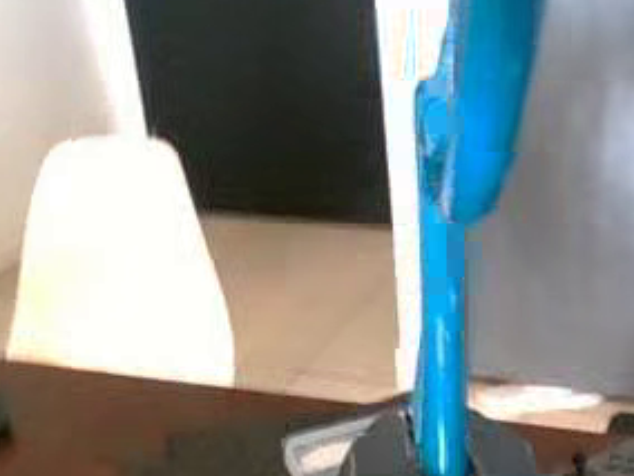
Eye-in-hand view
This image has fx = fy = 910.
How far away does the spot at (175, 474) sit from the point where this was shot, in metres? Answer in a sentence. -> Measured from the camera, the spot at (175, 474) is 0.548 metres away.
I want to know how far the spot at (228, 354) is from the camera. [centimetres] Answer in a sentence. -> The z-distance from the camera to the spot at (228, 354) is 124.9 centimetres.
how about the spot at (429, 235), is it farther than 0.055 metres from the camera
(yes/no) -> Yes
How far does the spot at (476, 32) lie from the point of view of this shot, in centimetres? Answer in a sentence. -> The range from the camera to the spot at (476, 32) is 7.1 centimetres.
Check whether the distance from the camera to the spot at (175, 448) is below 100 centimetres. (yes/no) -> Yes
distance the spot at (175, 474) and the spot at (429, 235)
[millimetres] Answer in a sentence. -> Taking depth into account, the spot at (175, 474) and the spot at (429, 235) are 479 millimetres apart.
